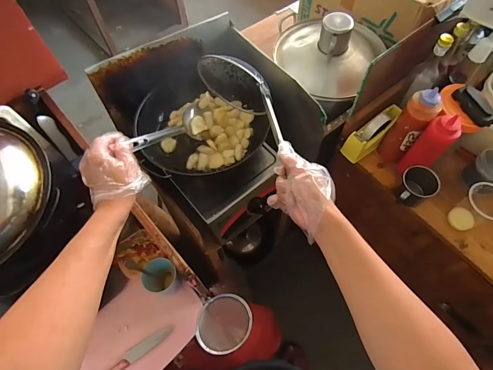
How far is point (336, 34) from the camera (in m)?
0.764
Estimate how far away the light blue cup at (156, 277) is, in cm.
72.0
